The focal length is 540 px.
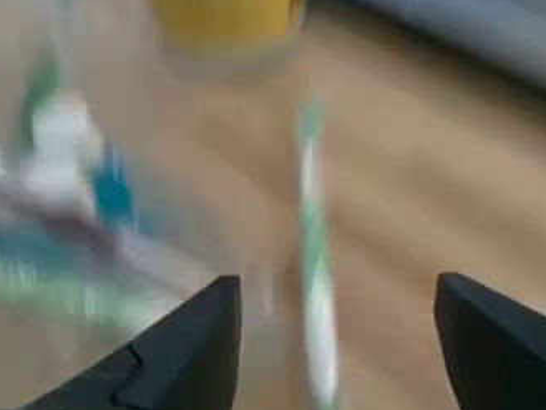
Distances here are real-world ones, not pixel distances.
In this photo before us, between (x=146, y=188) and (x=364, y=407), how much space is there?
16.5cm

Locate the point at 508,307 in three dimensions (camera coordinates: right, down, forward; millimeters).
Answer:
(38, 17, 85)

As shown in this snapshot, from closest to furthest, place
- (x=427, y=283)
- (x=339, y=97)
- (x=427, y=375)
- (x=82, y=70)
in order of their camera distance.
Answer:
(x=427, y=375)
(x=427, y=283)
(x=339, y=97)
(x=82, y=70)

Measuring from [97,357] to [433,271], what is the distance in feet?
0.534

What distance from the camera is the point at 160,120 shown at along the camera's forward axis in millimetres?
333

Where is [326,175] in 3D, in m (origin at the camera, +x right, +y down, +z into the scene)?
(0.030, -0.016, 0.293)

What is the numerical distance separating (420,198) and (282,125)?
93 millimetres

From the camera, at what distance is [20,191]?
0.194 m

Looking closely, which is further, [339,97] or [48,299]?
[339,97]

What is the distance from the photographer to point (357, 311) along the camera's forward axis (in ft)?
0.809

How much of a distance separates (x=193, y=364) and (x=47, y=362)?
212mm

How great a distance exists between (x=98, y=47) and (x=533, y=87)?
28.7 centimetres

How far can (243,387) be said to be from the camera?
23.4cm

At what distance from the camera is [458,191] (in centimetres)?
27.6

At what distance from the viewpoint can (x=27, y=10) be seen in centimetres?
41.0

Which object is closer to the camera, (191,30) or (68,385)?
(68,385)

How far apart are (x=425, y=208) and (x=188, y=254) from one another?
0.124 m

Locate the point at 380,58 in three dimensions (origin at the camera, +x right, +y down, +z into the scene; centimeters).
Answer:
(7.0, -9.4, 33.9)

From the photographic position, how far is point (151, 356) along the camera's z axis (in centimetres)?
7.0

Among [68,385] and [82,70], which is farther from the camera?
[82,70]

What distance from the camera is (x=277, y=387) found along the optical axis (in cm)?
23.2

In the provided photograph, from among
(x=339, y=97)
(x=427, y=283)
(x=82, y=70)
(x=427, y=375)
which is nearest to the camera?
(x=427, y=375)

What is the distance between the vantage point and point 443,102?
0.312m
